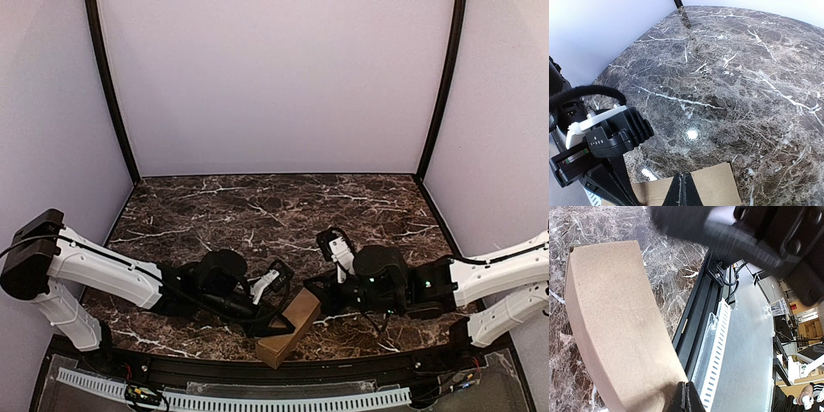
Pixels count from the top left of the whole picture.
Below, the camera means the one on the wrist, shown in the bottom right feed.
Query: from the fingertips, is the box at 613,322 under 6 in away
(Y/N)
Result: Y
